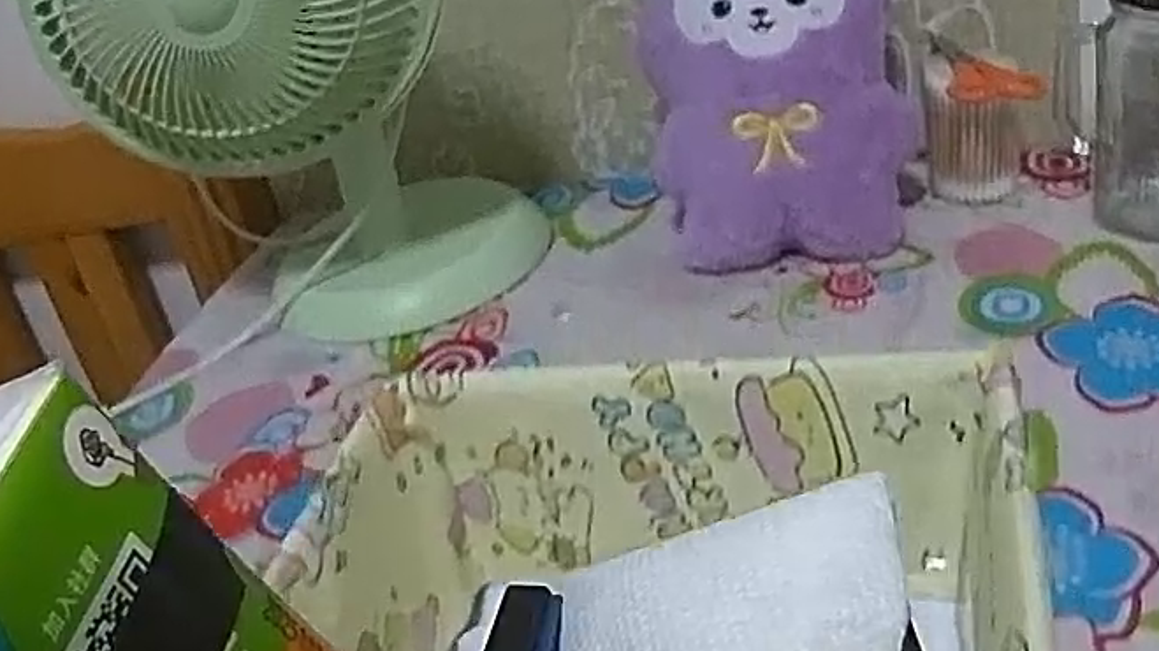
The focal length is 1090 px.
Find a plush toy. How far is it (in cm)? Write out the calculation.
Pixel: (779, 74)
Edge pixels: (650, 83), (887, 55)
Apparent size = √((887 - 650)² + (83 - 55)²) = 239 px
Actual size ≈ 12.6 cm
Depth = focal length · actual size / apparent size = 1090 · 12.6 / 239 = 57.5 cm
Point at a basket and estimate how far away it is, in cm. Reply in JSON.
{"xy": [674, 444], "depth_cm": 32.9}
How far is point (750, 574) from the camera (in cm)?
10.3
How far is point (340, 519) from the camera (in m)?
0.29
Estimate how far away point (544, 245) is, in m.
0.62
